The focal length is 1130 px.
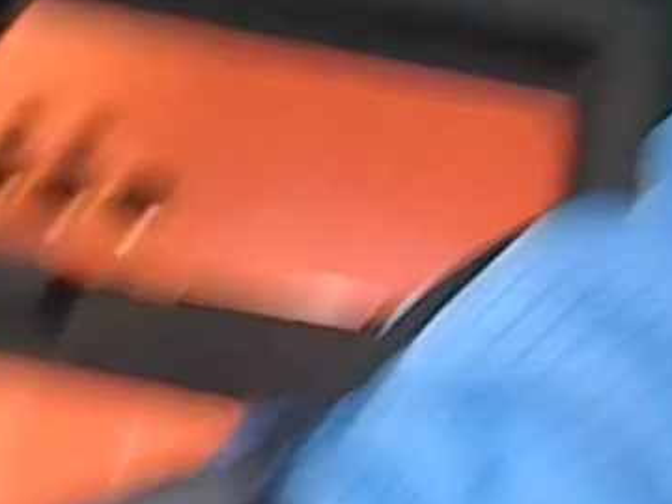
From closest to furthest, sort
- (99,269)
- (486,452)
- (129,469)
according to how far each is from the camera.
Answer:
(486,452) → (129,469) → (99,269)

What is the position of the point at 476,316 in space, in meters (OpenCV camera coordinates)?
(0.026, 0.012, 0.208)

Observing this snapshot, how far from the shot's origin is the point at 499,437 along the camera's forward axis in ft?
0.616

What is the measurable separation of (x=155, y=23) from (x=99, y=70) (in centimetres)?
2.3

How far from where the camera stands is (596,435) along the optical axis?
7.44 inches

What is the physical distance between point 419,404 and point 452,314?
0.022 metres

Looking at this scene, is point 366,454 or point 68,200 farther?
point 68,200

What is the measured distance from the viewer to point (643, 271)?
0.202 metres

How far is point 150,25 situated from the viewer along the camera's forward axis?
33.9 cm

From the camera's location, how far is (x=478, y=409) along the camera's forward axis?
0.630 feet

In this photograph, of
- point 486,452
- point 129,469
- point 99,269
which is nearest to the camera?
point 486,452

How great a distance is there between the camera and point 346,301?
1.010 feet

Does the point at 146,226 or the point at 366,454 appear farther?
the point at 146,226

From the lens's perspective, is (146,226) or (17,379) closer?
(17,379)

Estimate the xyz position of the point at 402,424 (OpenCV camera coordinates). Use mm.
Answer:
(11, 30, 194)

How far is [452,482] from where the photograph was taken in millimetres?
182

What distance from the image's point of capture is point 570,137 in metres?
0.322

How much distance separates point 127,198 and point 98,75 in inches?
1.56

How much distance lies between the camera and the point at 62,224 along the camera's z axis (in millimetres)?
313

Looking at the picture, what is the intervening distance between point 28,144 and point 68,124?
1.2 centimetres

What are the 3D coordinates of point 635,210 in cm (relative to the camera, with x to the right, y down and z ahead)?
(5.7, -0.8, 21.4)

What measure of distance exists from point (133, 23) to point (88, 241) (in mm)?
70

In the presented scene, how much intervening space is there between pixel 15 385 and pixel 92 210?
5.5cm
